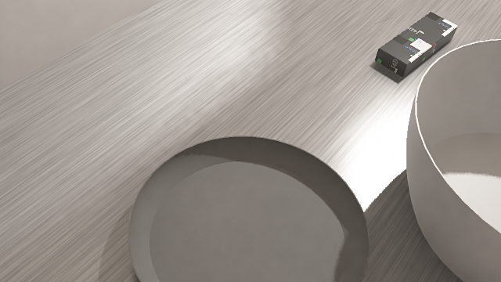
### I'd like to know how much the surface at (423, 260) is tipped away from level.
about 0 deg

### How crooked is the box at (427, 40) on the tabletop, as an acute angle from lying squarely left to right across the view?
about 46 deg

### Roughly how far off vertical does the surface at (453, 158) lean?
about 90 deg

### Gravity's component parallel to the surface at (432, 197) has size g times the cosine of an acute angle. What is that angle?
about 10 deg

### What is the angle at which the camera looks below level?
about 48 deg

